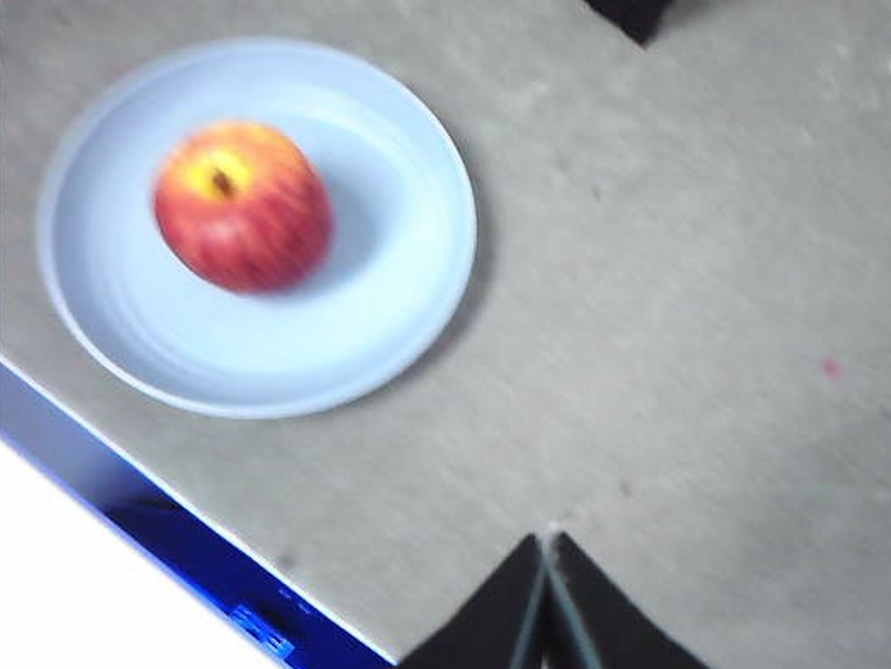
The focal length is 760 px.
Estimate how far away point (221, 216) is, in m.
0.32
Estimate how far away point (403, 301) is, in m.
0.39
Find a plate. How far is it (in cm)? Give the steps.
Location: (206, 348)
Opposite edges: (38, 228), (474, 228)
Span in the image = 474 - 38 = 436 px
Actual span ≈ 20.0 cm
Depth = focal length · actual span / span in the image = 760 · 20.0 / 436 = 34.9 cm
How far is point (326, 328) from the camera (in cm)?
38.1
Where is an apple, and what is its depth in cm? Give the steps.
Location: (243, 213)
Opposite edges: (183, 263), (304, 156)
Span in the image = √((304 - 183)² + (263 - 156)²) = 162 px
Actual span ≈ 6.9 cm
Depth = focal length · actual span / span in the image = 760 · 6.9 / 162 = 32.4 cm
